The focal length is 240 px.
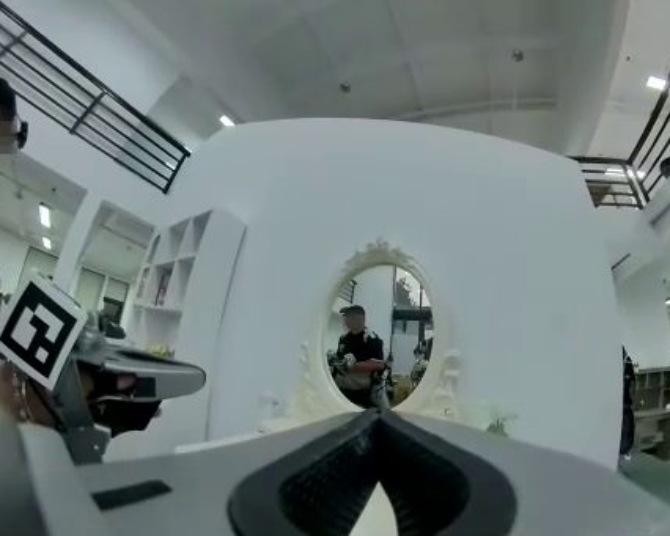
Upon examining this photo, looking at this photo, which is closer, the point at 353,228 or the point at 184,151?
the point at 353,228

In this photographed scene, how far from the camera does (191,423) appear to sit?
107.8 centimetres

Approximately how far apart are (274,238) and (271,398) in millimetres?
823

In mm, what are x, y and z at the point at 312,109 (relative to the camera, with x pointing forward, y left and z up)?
(4988, 621, 3587)

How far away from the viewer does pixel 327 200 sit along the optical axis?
1.239 meters

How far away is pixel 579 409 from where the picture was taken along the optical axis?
0.409 metres

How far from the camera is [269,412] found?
2.872 feet

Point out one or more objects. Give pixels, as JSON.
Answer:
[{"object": "mirror", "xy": [379, 332]}]

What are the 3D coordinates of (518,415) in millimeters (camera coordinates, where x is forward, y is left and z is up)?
(467, -509, -420)

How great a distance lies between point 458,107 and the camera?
4.056 m

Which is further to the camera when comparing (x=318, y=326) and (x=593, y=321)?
(x=318, y=326)

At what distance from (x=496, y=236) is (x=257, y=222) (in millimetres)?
1312

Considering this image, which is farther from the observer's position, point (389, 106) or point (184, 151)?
point (389, 106)

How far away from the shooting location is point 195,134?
4.611 metres

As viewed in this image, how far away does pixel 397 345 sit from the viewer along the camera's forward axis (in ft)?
2.739

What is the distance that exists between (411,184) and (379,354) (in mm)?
761

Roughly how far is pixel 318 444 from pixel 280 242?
49.67 inches

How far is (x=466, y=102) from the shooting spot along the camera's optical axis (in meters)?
3.914
